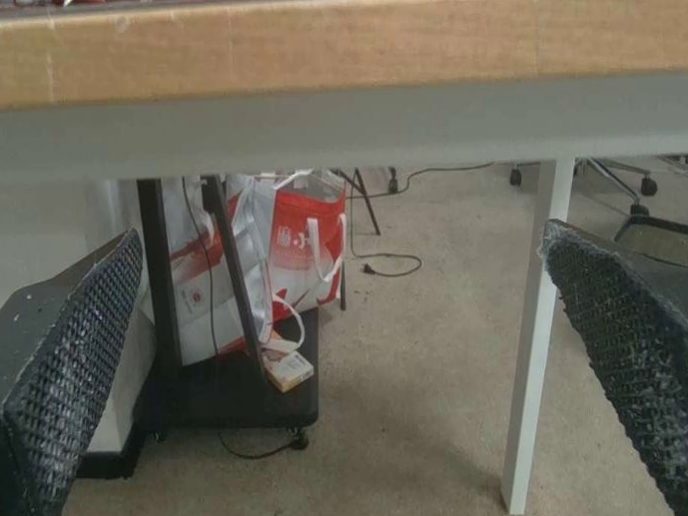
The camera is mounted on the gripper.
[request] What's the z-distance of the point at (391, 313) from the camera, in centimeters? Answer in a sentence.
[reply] The estimated depth of the point at (391, 313) from the camera is 155.4cm.
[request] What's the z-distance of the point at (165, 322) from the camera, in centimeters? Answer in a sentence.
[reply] The estimated depth of the point at (165, 322) from the camera is 106.8cm.
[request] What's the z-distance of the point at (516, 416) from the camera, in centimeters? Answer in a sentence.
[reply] The estimated depth of the point at (516, 416) from the camera is 98.8cm.
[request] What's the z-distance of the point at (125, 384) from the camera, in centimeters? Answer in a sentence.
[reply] The estimated depth of the point at (125, 384) from the camera is 102.4cm.
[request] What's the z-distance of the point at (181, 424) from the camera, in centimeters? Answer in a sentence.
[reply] The estimated depth of the point at (181, 424) from the camera is 105.6cm.
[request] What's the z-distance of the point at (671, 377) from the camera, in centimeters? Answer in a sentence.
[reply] The estimated depth of the point at (671, 377) from the camera is 8.8cm.
